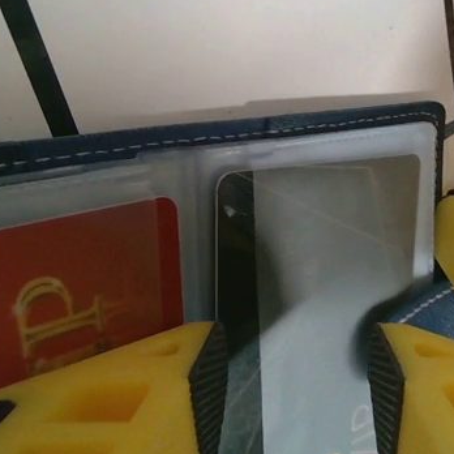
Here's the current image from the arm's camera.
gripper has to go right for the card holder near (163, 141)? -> No
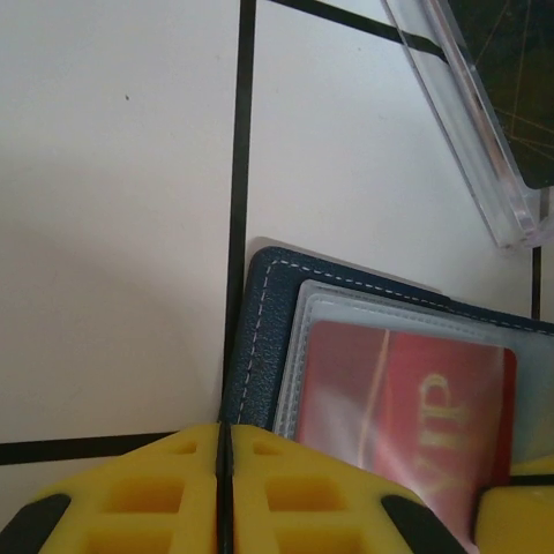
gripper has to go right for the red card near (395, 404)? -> Yes
